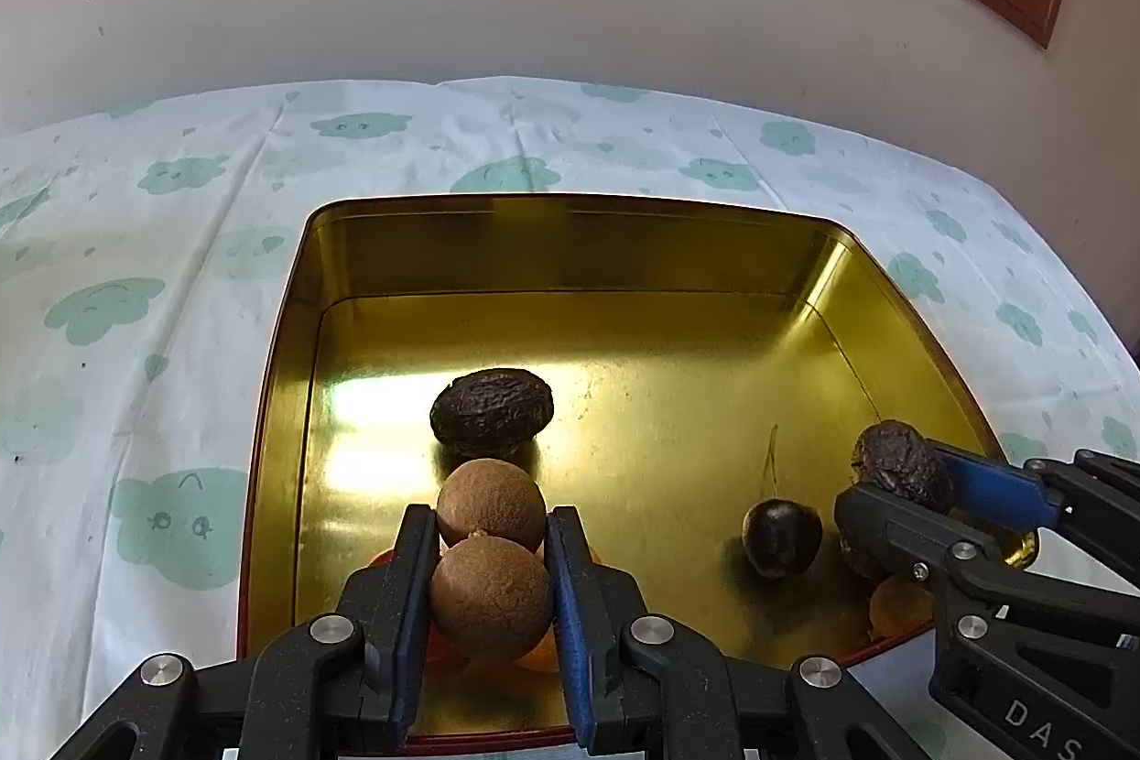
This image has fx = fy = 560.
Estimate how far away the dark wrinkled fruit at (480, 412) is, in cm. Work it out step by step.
True size ≈ 3.8 cm
Endpoints: (430, 414), (553, 410)
Size in pixels = sqrt((553 - 430)^2 + (414 - 410)^2) = 123 px
Depth = focal length * true size / size in pixels = 560 * 3.8 / 123 = 17.3 cm
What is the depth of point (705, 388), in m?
0.213
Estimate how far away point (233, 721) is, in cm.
6.1
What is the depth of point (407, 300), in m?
0.233
